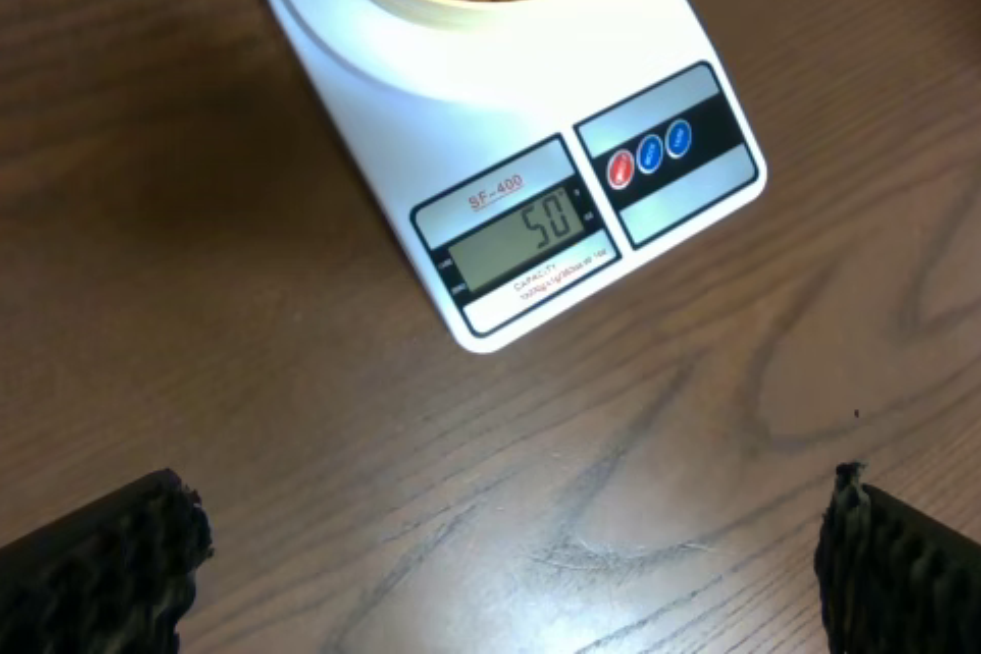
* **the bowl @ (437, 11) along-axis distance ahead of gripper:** 14.7 cm
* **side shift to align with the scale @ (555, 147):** Right 1.5 cm
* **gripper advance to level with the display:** 16.8 cm
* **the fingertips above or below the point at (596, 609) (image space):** Above
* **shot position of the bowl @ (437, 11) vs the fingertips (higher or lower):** Higher
